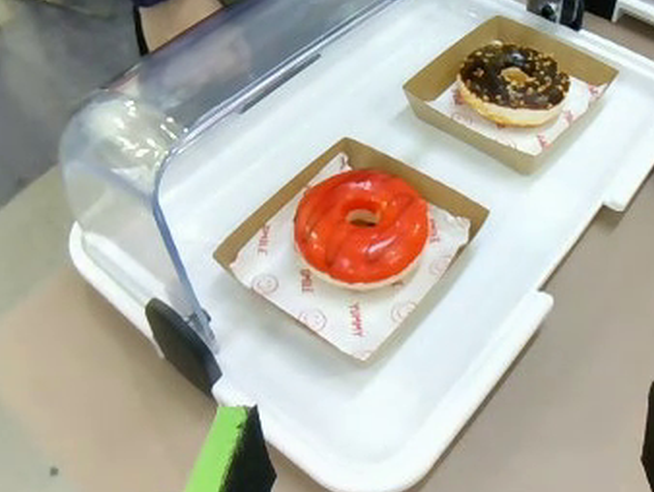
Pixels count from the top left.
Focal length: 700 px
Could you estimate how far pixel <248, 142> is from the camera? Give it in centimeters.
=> 56.5 cm
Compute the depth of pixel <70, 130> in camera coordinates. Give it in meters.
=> 0.367 m
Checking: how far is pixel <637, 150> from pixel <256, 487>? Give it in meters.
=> 0.467 m
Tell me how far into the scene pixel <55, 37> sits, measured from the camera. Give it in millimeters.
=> 2200 mm
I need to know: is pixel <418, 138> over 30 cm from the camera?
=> yes
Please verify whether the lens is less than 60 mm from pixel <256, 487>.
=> no
